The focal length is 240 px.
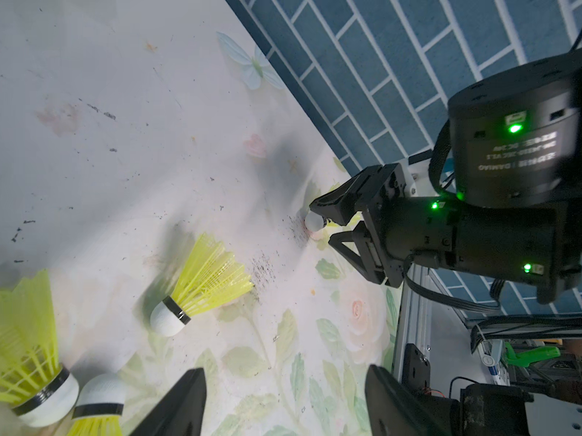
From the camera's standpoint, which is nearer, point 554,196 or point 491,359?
point 554,196

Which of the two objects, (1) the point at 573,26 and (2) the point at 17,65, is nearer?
(2) the point at 17,65

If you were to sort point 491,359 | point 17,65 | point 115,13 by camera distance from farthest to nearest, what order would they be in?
point 491,359 > point 115,13 > point 17,65

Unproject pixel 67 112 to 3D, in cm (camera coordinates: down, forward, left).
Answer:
(-8.0, 19.7, 18.1)

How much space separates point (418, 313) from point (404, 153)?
0.29 meters

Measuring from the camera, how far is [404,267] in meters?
0.22

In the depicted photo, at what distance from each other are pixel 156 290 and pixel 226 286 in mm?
60

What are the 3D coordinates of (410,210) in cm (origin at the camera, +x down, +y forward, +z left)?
(-0.5, 20.6, -9.9)

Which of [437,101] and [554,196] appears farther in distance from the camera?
[437,101]

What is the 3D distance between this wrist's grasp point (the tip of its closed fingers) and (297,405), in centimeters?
20.7

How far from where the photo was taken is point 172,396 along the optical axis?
2.86 inches

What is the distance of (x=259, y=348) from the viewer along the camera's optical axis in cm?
24.2

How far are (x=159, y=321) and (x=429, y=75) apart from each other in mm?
432

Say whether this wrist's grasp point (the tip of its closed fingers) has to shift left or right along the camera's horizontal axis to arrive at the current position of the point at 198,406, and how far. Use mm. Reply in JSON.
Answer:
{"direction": "left", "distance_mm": 30}

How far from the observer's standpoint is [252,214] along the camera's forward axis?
28.7cm

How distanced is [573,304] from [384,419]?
696 millimetres

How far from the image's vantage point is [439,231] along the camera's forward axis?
0.18 metres

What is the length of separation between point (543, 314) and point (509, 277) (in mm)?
587

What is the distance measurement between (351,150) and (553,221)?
1.200 ft

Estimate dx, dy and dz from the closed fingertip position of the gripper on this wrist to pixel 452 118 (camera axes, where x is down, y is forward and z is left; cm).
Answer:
(-10.6, 4.6, -9.0)

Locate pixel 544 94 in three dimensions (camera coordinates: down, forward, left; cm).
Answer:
(-5.0, 11.2, -11.0)

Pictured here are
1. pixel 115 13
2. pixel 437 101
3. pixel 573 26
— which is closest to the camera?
pixel 115 13

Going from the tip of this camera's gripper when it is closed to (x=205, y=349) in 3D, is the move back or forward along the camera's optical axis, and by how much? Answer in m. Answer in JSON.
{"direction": "forward", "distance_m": 0.117}

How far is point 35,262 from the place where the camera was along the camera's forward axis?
0.16 m

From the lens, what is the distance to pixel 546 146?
0.377 ft

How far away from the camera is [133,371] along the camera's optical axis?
0.17 metres

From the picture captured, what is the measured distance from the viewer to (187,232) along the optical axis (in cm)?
23.0
